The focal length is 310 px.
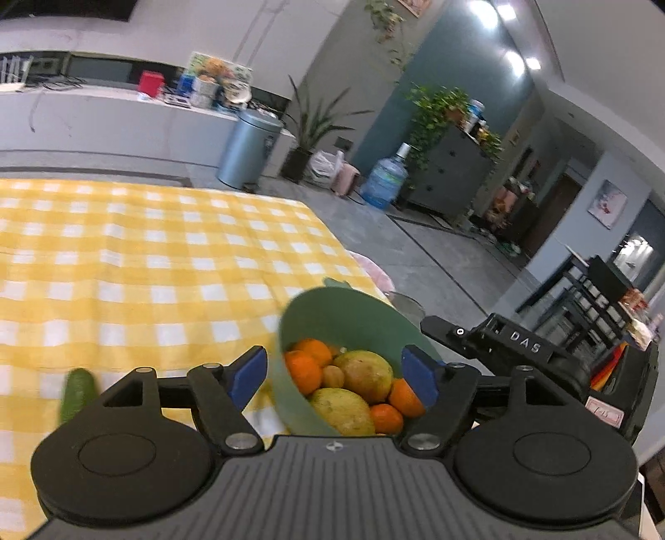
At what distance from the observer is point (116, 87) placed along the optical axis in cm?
115.4

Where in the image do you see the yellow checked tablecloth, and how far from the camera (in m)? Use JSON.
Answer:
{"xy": [146, 258], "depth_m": 0.333}

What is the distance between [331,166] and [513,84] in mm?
2628

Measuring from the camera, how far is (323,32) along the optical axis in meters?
1.552

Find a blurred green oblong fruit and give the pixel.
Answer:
(77,393)

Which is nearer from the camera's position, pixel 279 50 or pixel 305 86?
pixel 279 50

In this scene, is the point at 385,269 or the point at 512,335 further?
the point at 385,269

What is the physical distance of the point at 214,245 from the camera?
42.0 cm

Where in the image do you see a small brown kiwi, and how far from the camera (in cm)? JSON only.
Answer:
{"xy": [334, 376], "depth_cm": 28.2}

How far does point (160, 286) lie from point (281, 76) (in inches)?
73.71

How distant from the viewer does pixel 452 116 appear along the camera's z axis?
2329 millimetres

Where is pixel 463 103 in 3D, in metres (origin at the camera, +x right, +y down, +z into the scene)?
(1.165, -1.556, 2.319)

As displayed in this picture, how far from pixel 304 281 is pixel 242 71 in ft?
5.485

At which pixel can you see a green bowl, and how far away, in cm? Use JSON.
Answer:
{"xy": [353, 308], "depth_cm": 35.4}

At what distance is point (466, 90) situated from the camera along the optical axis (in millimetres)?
2462

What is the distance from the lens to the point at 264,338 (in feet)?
1.080

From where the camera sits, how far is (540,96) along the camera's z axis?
3023mm

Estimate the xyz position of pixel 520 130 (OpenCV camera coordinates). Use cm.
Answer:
(257.2, -199.9, 336.6)

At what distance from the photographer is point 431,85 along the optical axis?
2253 millimetres

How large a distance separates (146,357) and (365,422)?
20.5 cm

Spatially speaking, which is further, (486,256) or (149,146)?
(486,256)
